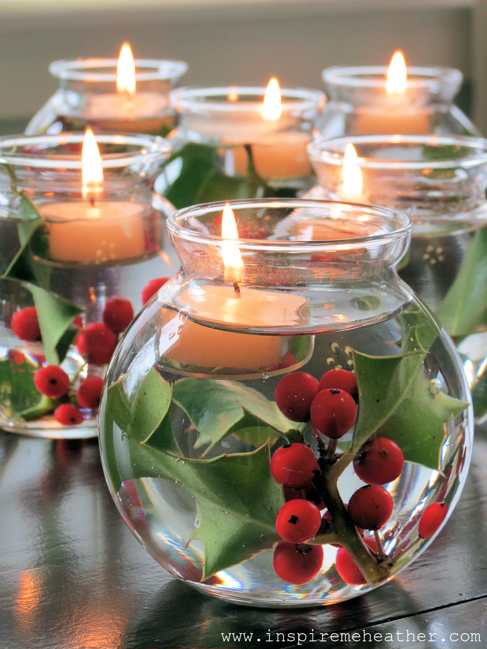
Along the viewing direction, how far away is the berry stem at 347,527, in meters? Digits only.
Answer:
0.347
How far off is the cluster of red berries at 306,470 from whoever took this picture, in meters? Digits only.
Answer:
0.339
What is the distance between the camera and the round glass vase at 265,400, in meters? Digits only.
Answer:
0.341
